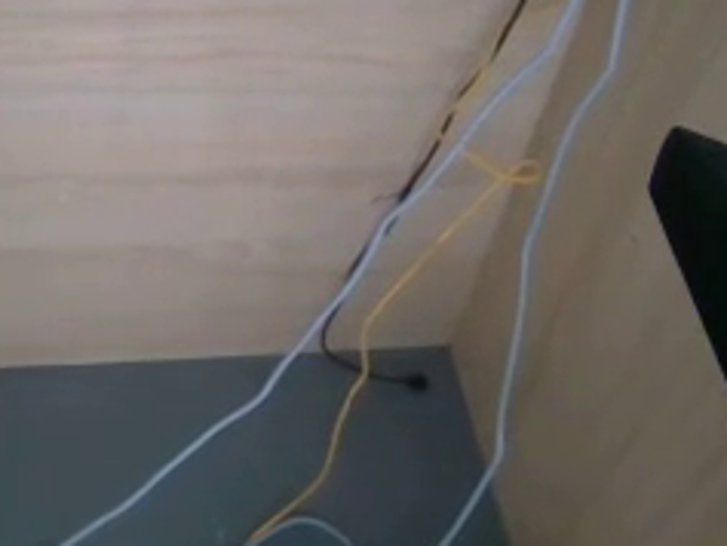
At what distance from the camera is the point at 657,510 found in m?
0.857

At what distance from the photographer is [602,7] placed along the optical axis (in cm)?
84.1

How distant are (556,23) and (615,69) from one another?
0.202 ft

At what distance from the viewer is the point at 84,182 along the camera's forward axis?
0.906 metres

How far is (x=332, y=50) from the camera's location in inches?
33.47

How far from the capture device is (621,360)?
2.896ft

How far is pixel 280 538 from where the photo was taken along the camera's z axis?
105.5 centimetres

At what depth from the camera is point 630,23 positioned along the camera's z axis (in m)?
0.820

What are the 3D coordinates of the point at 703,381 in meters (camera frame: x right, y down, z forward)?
(0.242, 0.079, 0.794)

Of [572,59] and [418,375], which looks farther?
[418,375]

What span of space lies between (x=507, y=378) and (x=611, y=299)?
0.730ft

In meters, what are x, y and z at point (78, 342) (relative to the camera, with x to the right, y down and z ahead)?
(-0.316, 0.079, 1.096)

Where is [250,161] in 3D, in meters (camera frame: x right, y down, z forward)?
(-0.107, -0.101, 0.931)

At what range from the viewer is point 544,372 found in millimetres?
1001

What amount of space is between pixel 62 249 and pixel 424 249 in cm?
37.2

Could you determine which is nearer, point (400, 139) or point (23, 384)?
point (400, 139)

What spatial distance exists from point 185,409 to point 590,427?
421 millimetres

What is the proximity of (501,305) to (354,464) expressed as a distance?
0.760 ft

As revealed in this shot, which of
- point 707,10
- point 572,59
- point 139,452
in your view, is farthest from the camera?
point 139,452

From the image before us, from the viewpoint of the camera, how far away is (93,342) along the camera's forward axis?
43.37 inches

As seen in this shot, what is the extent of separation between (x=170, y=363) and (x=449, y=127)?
420mm

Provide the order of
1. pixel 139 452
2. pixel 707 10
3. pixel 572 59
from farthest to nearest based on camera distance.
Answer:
pixel 139 452 > pixel 572 59 > pixel 707 10

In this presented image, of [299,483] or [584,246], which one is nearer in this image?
[584,246]
